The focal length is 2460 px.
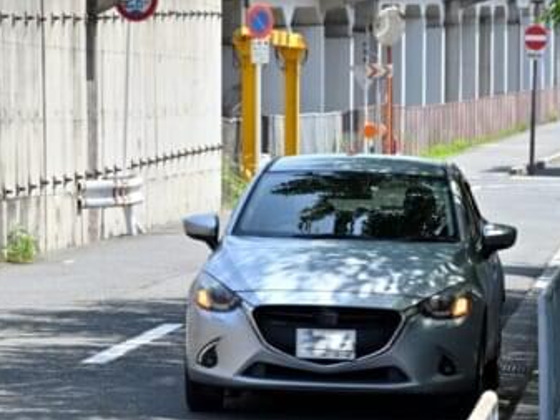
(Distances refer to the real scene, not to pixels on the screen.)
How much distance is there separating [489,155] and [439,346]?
177 ft

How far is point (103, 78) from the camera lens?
3426 centimetres

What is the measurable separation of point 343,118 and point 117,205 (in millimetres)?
24772

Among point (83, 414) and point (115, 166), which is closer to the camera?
point (83, 414)

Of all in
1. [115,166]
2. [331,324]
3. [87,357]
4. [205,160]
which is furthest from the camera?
[205,160]

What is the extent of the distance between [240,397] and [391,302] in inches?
64.8

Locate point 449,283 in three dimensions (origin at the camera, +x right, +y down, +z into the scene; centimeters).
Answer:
(97, 42, 1413)

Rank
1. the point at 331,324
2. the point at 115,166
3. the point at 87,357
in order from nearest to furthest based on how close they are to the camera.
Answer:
the point at 331,324 < the point at 87,357 < the point at 115,166

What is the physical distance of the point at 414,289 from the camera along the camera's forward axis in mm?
13968

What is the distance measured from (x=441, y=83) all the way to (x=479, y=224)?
2337 inches

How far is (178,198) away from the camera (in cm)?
3911

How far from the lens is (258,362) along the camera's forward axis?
13.8 metres

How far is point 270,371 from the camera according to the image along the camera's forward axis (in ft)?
45.4

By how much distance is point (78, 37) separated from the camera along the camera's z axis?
109 ft

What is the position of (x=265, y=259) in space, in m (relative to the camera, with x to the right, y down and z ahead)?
(-0.09, 0.29, 14.37)

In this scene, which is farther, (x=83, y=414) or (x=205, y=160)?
(x=205, y=160)

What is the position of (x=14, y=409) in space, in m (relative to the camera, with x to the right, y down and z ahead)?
(-1.54, 1.15, 14.25)

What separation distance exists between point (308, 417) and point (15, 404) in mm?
1742

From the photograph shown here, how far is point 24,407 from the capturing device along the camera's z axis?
47.0 feet

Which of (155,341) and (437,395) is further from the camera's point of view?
(155,341)

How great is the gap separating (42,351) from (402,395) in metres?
4.00

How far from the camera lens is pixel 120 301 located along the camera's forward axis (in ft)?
73.2

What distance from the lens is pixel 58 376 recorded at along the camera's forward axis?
16.1m
